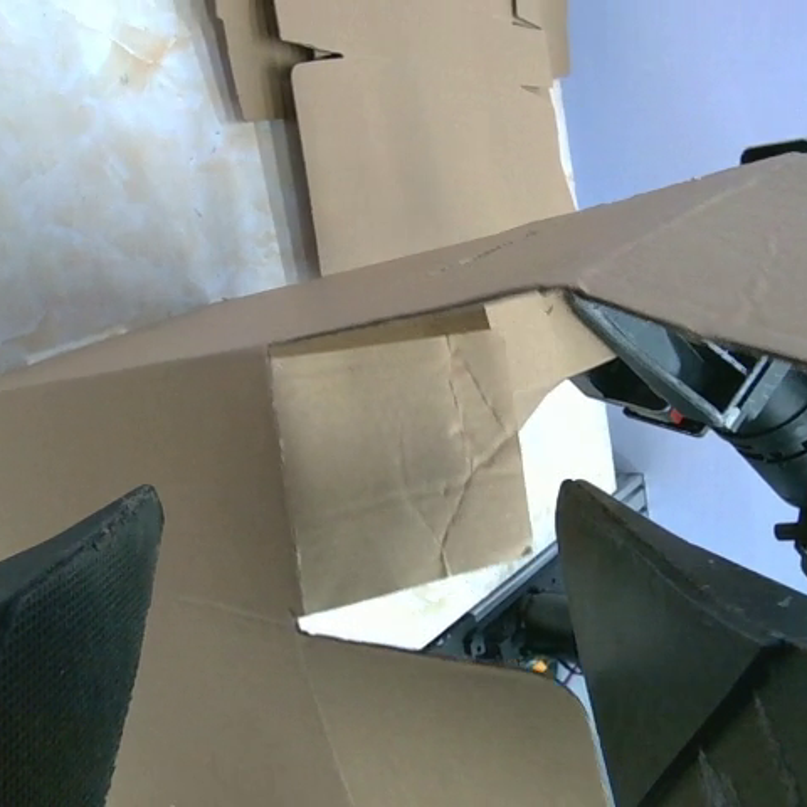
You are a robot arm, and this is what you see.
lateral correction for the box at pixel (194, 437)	Left
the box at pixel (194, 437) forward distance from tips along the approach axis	21 millimeters
